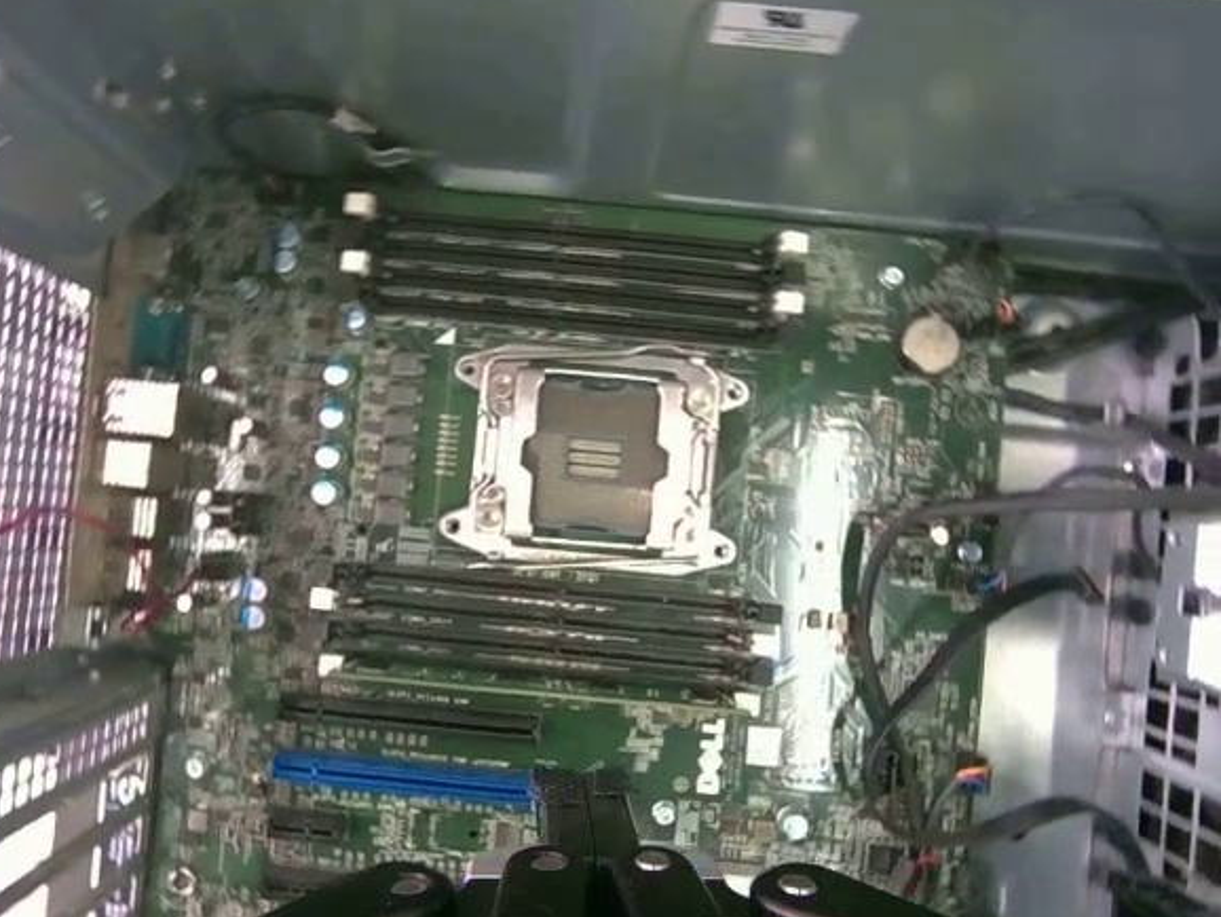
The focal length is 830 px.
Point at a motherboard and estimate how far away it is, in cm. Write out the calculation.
Pixel: (499, 480)
Opposite edges: (121, 573), (987, 490)
Apparent size = √((987 - 121)² + (573 - 490)²) = 870 px
Actual size ≈ 30.6 cm
Depth = focal length × actual size / apparent size = 830 × 30.6 / 870 = 29.2 cm
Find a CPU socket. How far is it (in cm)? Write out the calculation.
Pixel: (594, 440)
Opposite edges: (476, 447), (714, 466)
Apparent size = √((714 - 476)² + (466 - 447)²) = 239 px
Actual size ≈ 8.4 cm
Depth = focal length × actual size / apparent size = 830 × 8.4 / 239 = 29.2 cm
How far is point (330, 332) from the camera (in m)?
0.30
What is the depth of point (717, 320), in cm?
29.8
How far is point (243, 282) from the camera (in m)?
0.30
